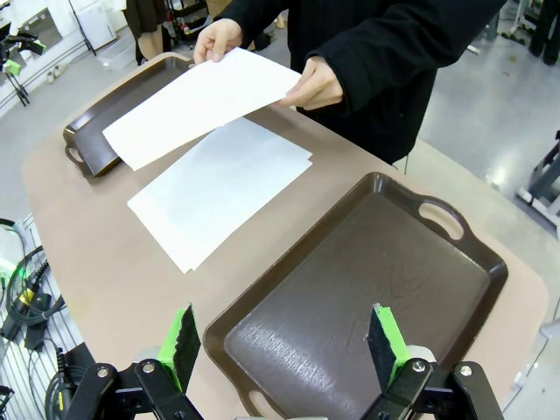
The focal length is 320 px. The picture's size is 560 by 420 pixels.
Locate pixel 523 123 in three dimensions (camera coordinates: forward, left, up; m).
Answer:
(1.808, -1.829, 0.729)

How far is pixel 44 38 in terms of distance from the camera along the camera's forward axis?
263.6 centimetres

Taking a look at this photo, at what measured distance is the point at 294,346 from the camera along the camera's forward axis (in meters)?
0.400

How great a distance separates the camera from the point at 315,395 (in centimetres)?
36.2

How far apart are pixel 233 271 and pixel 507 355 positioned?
44.4cm

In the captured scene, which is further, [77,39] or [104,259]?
[77,39]

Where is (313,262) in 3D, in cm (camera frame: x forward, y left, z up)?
(46.1, -4.7, -6.1)

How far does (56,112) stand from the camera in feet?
8.123

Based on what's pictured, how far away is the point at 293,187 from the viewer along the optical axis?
544mm

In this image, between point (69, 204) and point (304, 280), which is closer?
point (304, 280)

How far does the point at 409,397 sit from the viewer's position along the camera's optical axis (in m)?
0.075

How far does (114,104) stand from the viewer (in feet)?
2.466

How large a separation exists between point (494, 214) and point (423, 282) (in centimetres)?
140.6

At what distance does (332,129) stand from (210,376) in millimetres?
590

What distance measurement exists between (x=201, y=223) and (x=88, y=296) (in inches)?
9.56

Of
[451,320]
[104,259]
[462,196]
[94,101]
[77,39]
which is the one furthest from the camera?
[77,39]

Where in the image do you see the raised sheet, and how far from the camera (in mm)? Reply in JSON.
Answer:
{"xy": [202, 100], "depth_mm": 461}

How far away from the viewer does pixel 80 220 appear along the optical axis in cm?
55.7
